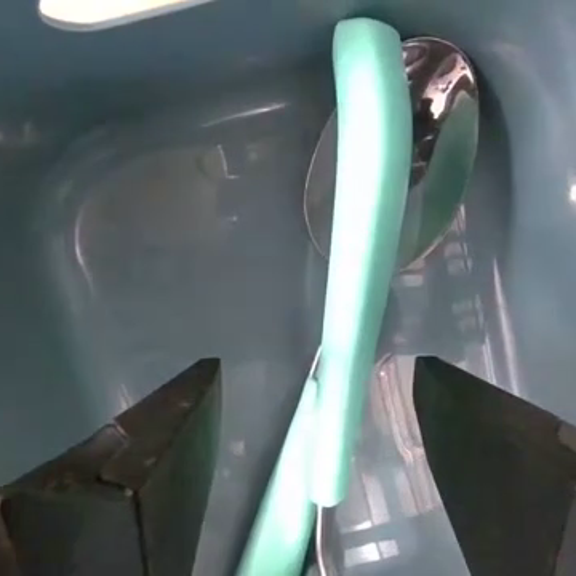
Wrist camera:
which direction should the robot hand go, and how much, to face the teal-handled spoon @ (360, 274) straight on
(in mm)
right by 7, then up by 23

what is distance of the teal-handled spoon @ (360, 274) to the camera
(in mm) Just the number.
104

